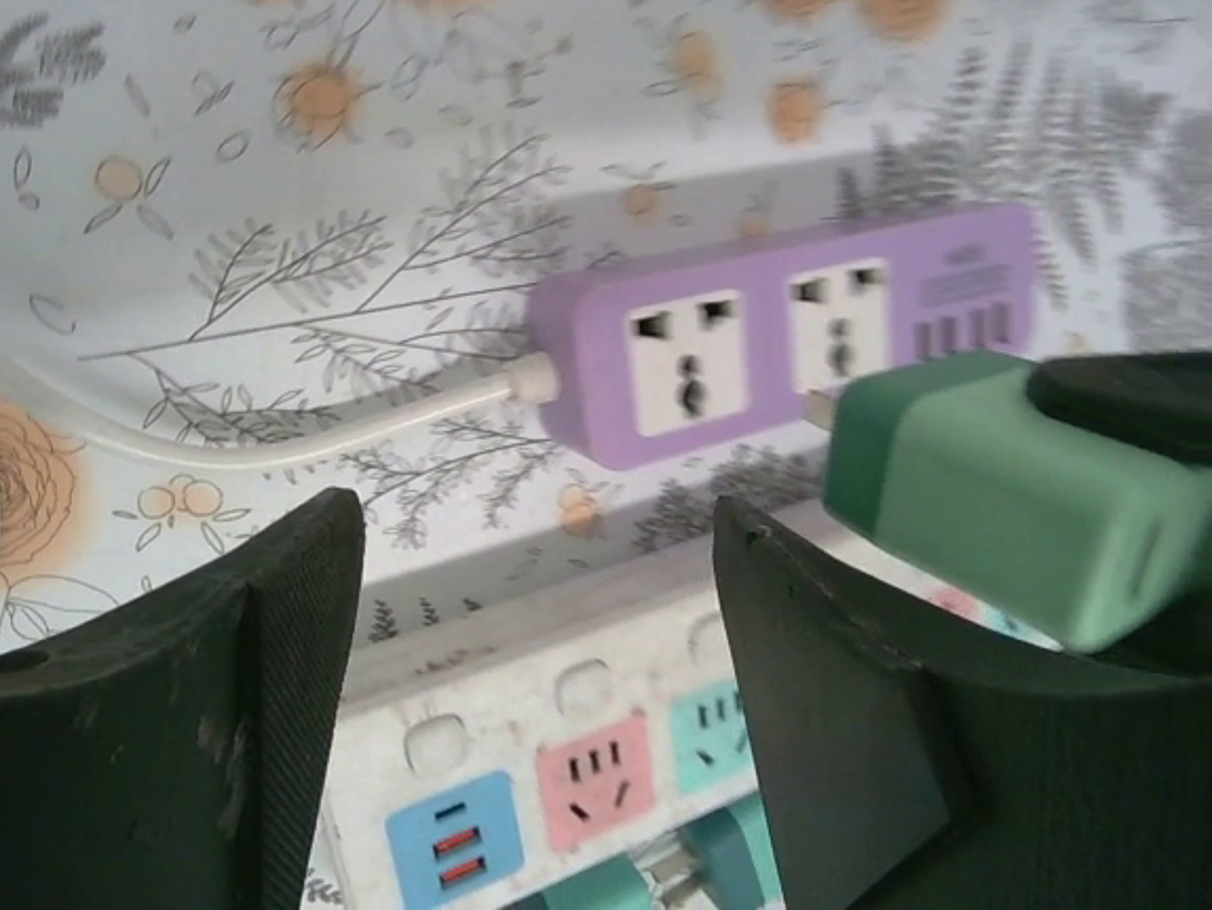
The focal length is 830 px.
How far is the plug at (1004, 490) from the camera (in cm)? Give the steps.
Actual size ~ 2.7 cm
Opposite edges: (954, 583), (1045, 416)
Apparent size = sqrt((1045 - 954)**2 + (583 - 416)**2) = 190 px
Depth = focal length * actual size / apparent size = 830 * 2.7 / 190 = 11.8 cm
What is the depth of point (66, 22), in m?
0.17
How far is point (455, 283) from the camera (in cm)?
21.8
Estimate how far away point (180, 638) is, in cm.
8.0
